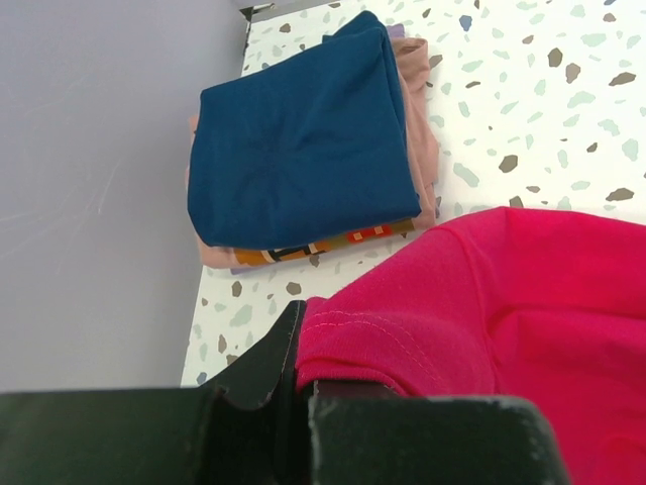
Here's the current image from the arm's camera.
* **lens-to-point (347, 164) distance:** 34 cm
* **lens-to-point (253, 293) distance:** 45 cm
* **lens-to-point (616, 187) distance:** 32 cm
